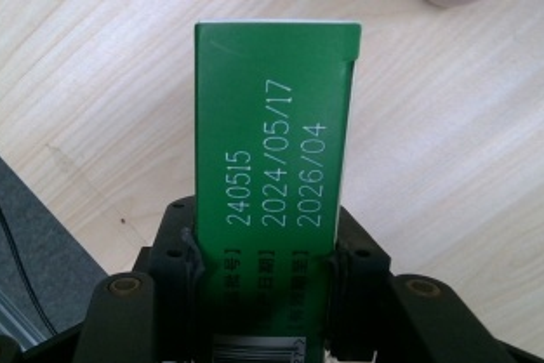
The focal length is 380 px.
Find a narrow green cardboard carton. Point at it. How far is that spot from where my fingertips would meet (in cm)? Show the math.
Where the fingertips would meet: pixel (252, 233), depth ≈ 11.4 cm
Narrow green cardboard carton: pixel (273, 65), depth ≈ 6.9 cm
Forward = object depth − fingertip depth = 6.9 − 11.4 = -4.5 cm
Right of the fingertips ≈ 0.0 cm
Down from the fingertips ≈ -3.4 cm
Total distance = √(forward² + right² + down²) = √((-4.5)² + 0.0² + (-3.4)²) = 5.6 cm
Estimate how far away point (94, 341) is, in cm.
5.8
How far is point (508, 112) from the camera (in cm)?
21.6
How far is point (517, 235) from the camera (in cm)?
23.2
